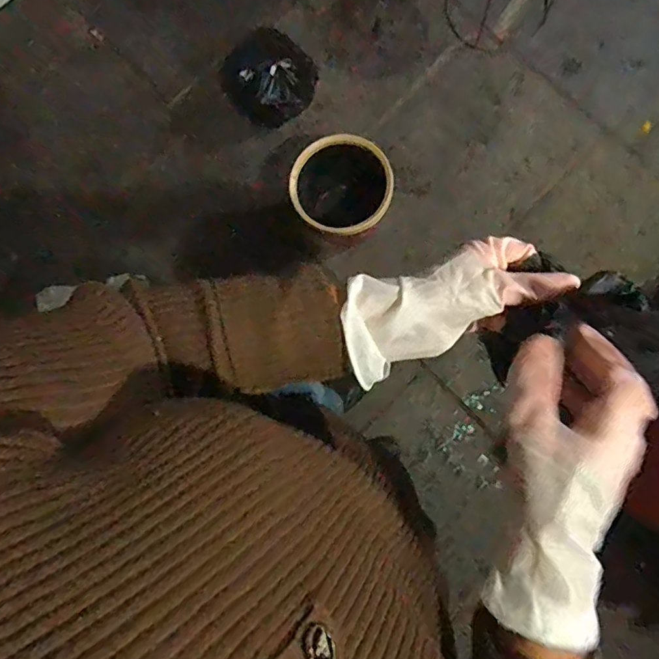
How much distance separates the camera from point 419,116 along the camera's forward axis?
1.541m

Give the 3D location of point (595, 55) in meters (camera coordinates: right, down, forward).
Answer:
(0.846, -0.872, 1.481)

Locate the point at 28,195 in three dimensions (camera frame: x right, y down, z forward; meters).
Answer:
(-0.882, -0.401, 1.512)

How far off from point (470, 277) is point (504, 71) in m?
1.421

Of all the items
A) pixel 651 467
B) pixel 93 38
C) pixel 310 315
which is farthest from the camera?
pixel 93 38

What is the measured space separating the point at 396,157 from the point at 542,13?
0.641m

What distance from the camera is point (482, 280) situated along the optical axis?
380 millimetres

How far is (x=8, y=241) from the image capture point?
155.5 cm

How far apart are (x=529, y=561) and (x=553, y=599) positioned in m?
0.022

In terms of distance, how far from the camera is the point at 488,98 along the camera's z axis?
59.49 inches

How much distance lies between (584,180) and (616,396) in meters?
1.333

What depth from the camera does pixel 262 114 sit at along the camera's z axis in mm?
1431

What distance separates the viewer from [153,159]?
1567 millimetres

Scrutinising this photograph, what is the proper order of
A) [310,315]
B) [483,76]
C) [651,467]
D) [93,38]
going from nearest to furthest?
[310,315] < [651,467] < [483,76] < [93,38]

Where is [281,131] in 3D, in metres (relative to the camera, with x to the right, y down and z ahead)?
(-0.147, -0.610, 1.511)

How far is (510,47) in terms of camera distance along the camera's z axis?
1482 millimetres

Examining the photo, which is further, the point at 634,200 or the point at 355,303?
the point at 634,200

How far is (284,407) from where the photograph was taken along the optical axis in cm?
41.5

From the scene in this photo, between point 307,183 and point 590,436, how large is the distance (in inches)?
46.68

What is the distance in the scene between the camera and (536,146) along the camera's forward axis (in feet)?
4.850

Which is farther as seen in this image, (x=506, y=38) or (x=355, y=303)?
(x=506, y=38)

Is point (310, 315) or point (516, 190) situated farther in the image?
point (516, 190)

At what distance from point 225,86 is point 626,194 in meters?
1.212
